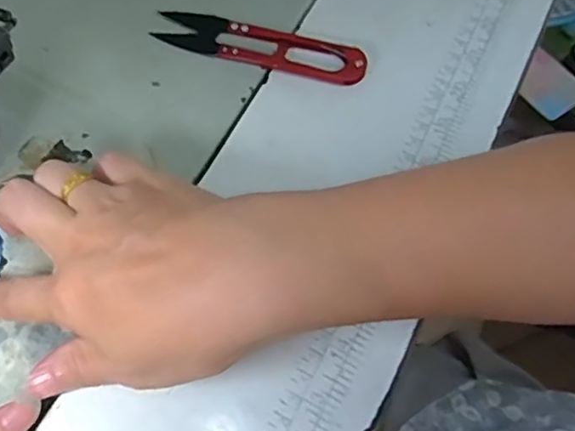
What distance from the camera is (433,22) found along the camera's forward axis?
1.164ft

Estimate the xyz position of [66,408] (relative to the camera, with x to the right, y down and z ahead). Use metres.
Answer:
(-0.094, 0.082, 0.261)

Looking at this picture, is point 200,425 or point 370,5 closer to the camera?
point 200,425

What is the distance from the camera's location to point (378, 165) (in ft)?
1.05

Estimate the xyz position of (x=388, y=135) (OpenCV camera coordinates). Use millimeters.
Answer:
(52, -42, 325)

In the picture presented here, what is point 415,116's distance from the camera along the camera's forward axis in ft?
1.08

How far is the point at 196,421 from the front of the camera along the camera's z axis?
0.864 ft

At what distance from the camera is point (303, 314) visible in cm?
19.9

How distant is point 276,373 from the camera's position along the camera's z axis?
0.27 metres

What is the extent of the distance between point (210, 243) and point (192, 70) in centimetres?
15.3

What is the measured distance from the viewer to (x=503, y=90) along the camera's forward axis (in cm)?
34.0

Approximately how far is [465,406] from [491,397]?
0.061ft

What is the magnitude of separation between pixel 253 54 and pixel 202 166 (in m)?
0.07

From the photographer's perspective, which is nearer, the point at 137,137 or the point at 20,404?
the point at 20,404

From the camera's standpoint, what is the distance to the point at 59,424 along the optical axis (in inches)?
10.21

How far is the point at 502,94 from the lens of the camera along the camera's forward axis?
0.34 meters

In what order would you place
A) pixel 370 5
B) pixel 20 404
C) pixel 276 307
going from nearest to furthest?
pixel 276 307 → pixel 20 404 → pixel 370 5

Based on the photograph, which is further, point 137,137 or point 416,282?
point 137,137

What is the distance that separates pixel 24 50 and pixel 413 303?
9.87 inches

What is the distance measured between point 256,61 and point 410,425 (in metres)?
0.26

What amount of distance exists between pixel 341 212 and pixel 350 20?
181 millimetres

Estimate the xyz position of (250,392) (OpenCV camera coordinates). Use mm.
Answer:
(-17, 74, 270)

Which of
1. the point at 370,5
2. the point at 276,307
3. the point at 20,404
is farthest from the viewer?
the point at 370,5
